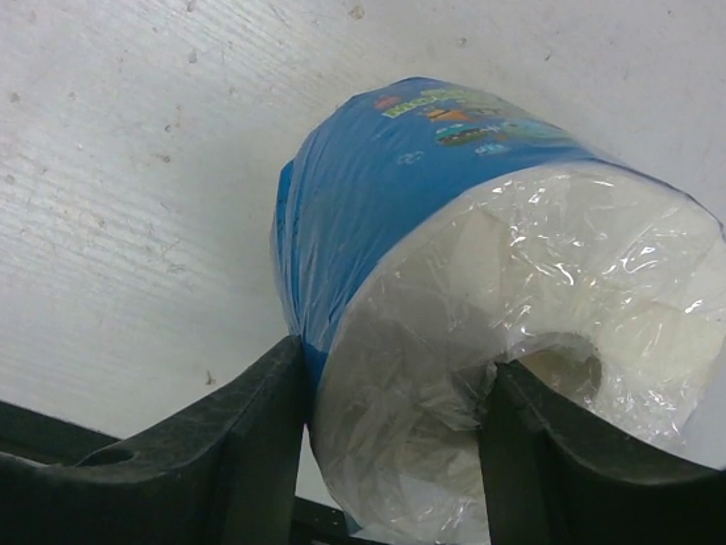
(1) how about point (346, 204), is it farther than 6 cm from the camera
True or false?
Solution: true
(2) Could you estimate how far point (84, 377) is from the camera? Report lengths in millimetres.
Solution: approximately 229 mm
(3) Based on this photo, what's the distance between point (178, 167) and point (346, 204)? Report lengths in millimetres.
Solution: approximately 109 mm
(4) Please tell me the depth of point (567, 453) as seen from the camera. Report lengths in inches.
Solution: approximately 2.8 in
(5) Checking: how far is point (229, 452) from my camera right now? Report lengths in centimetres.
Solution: approximately 7.9 cm
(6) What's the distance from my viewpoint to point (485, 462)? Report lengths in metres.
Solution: approximately 0.118 m
